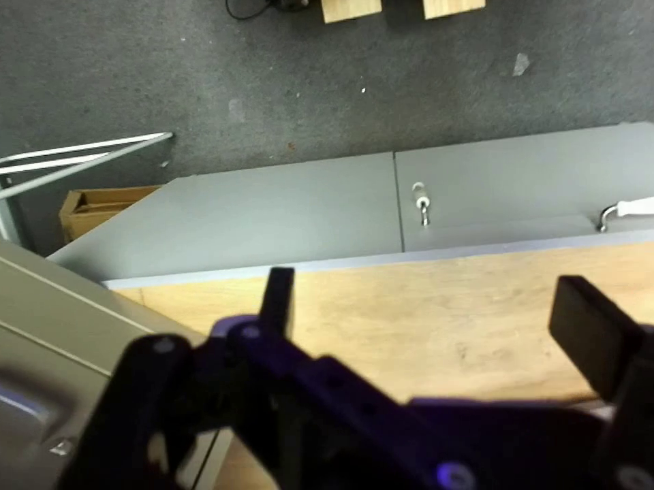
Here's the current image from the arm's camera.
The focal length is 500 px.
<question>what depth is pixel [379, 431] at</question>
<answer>approximately 7.9 centimetres</answer>
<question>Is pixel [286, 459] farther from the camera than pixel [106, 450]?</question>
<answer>yes</answer>
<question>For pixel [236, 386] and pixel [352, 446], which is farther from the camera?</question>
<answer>pixel [236, 386]</answer>
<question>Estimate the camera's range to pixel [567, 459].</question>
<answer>approximately 8.2 centimetres</answer>
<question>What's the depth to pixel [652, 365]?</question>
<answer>approximately 10.0 centimetres</answer>
